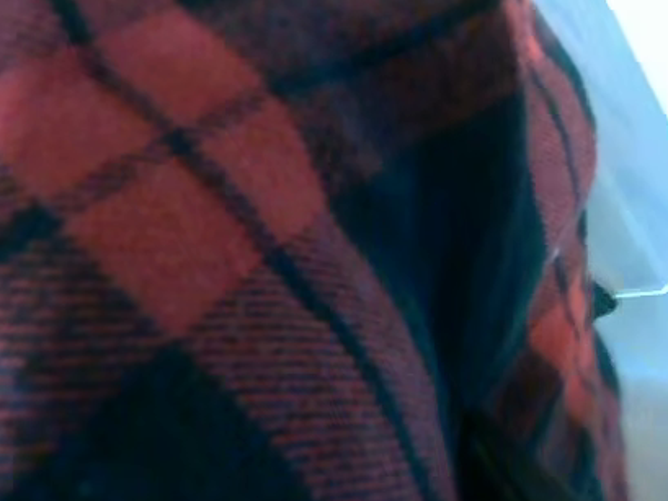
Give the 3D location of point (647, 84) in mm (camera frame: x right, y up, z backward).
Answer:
(118, 63, -199)

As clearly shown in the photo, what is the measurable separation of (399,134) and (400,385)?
0.122 ft

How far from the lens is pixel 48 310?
5.3cm

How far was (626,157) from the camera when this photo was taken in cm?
22.4

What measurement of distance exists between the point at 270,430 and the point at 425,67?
0.058 m

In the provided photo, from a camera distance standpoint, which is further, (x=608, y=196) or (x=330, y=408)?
(x=608, y=196)

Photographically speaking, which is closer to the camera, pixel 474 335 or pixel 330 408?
pixel 330 408

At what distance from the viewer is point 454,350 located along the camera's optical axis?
0.084m

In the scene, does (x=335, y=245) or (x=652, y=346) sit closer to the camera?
(x=335, y=245)

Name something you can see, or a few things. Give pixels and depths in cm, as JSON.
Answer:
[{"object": "red plaid shirt", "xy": [131, 252], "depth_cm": 5.7}]

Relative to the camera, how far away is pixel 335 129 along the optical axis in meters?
0.074

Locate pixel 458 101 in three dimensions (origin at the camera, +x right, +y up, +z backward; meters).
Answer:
(0.020, 0.024, -0.084)

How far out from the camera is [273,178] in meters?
0.067

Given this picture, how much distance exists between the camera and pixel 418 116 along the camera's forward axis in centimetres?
8.2

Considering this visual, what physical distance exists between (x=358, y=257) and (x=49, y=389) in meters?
0.039

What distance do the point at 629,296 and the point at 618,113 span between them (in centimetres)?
10.7

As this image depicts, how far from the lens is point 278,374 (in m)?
0.060

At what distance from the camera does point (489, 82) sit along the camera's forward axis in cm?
8.6
